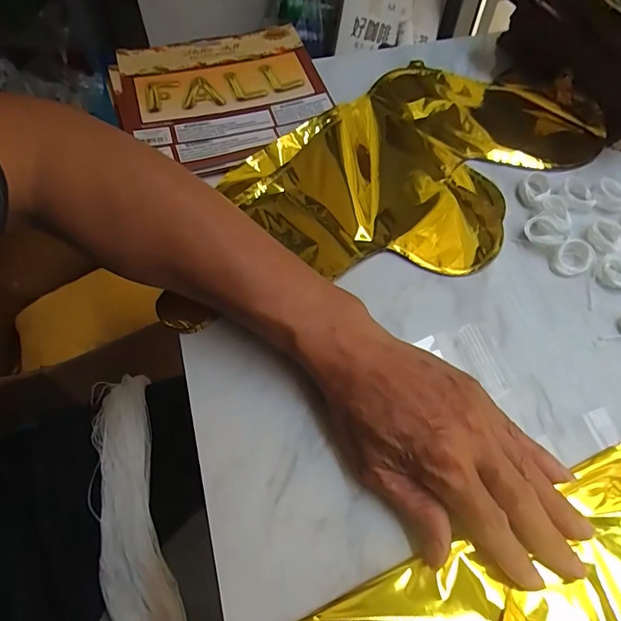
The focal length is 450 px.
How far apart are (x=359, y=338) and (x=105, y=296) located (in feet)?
2.450

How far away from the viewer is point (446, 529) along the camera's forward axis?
25.2 centimetres

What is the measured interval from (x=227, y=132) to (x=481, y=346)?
291mm

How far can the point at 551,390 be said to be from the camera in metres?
0.316

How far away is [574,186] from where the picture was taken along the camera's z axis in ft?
1.322

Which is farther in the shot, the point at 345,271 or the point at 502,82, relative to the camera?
the point at 502,82

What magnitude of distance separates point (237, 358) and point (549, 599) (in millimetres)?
234

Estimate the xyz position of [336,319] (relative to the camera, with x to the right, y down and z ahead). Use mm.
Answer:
(16, 6, 283)

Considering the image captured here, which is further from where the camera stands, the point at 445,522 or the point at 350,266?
the point at 350,266

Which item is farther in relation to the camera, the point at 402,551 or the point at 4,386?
the point at 4,386

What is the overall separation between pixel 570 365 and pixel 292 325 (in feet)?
0.672

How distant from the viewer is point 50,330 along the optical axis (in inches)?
35.55

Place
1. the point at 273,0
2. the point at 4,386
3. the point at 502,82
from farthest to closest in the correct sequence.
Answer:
the point at 273,0 → the point at 4,386 → the point at 502,82

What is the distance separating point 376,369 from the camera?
272 millimetres

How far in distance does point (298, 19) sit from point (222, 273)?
803 millimetres

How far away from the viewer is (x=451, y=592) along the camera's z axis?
0.252m

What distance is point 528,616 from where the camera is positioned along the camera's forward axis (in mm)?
249

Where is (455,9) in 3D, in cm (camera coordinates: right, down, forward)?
(27.2, -56.6, 85.4)

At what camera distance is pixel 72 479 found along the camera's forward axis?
0.425 metres

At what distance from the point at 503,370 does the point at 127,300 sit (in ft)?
2.503

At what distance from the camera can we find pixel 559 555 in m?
0.257

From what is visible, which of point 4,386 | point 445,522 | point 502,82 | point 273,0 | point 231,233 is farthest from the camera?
point 273,0

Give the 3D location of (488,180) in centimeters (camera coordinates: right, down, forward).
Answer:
(16.1, -11.8, 41.1)
